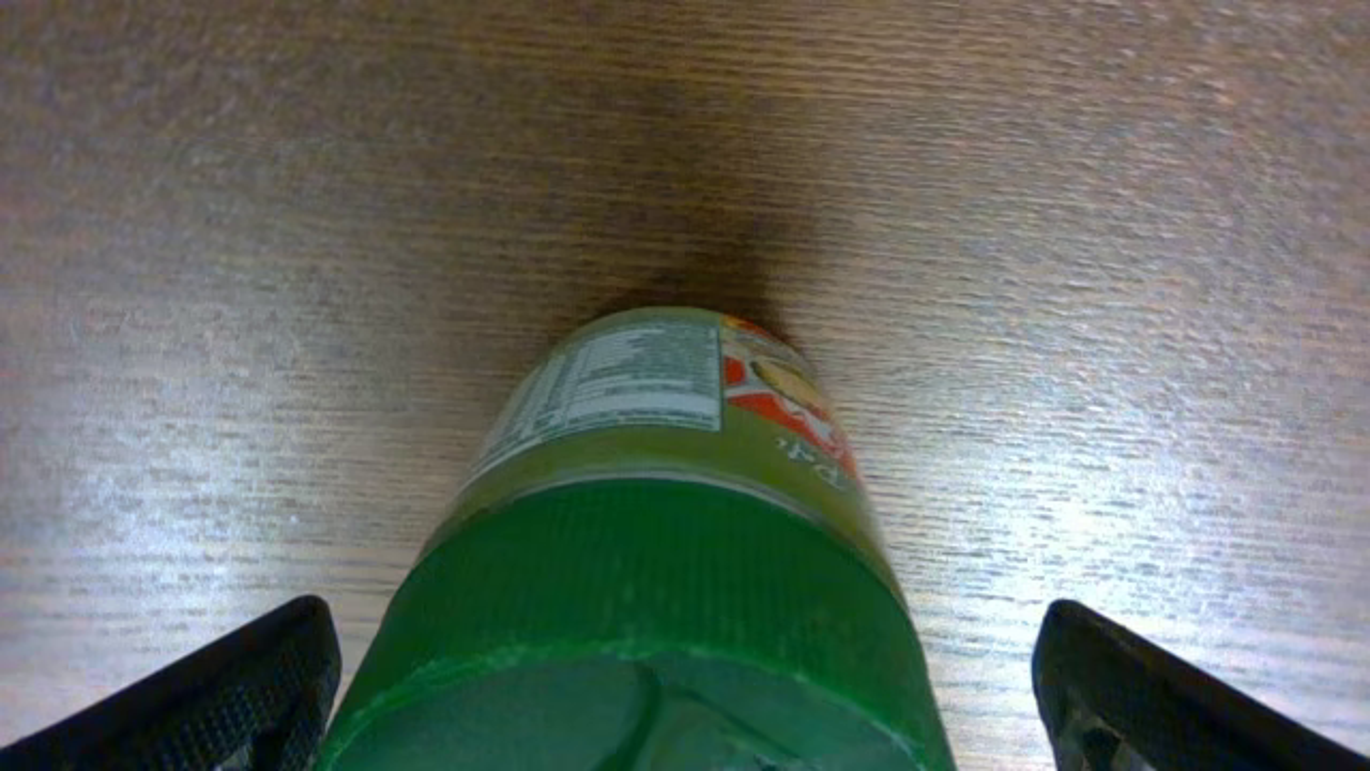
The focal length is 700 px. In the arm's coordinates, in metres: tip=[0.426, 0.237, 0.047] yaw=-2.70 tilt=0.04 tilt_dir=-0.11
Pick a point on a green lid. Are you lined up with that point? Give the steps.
Green lid: pixel (638, 624)
Where the gripper would land: (688, 457)
Gap right in the image ≈ -0.002 m
Gap up in the image ≈ 0.030 m (measured in the arm's xy plane; from this camera angle, the point appears below the landing spot)
Image right, in the arm's axes = (cos(yaw), sin(yaw)) = (cos(-2.70), sin(-2.70)) = (-0.904, -0.427)
Image up, in the arm's axes = (-sin(yaw), cos(yaw)) = (0.427, -0.904)
Move = gap right * image right + gap up * image up = -0.002 * (-0.904, -0.427) + 0.030 * (0.427, -0.904) = (0.015, -0.026) m
Goal = tip + move = (0.426, 0.237) + (0.015, -0.026) = (0.441, 0.211) m
Distance to move = sqrt(0.015^2 + (-0.026)^2) = 0.030 m
Lined up (within 0.02 m)? 0.030 >= 0.02, so no
